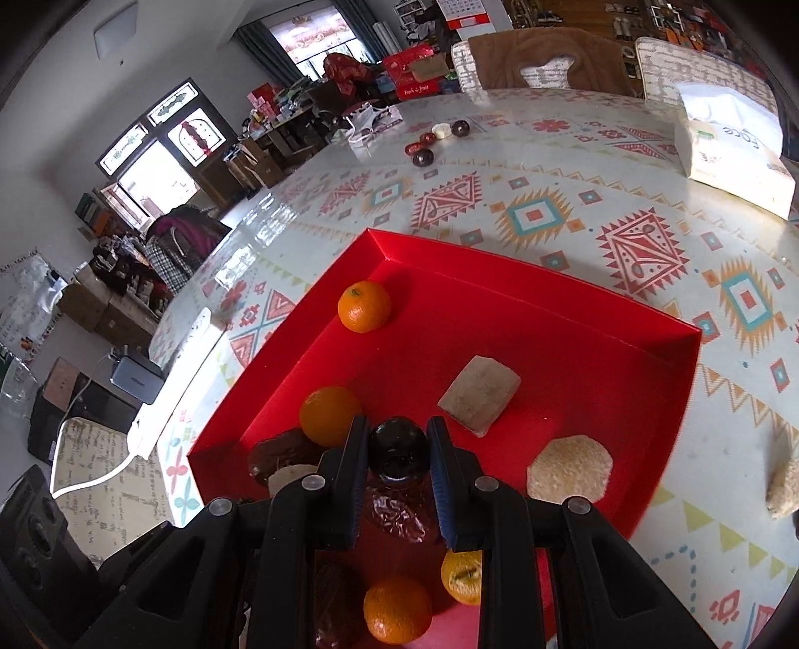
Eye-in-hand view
Of the red tray at (605,366) and the small dark round fruit at (423,159), which is a longer way from the camera?
The small dark round fruit.
I'm about to grab the orange at (364,305). How wide is it (cm)?
Roughly 3.5 cm.
Could you estimate how far the orange at (364,305) is from the camera (cm)?
Roughly 19.1 cm.
